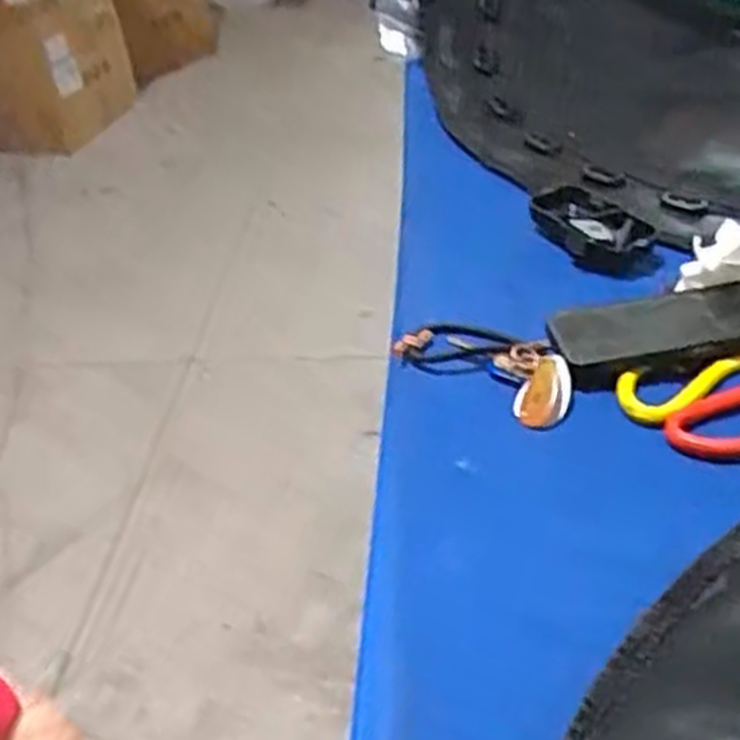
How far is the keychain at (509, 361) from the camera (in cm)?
63.0
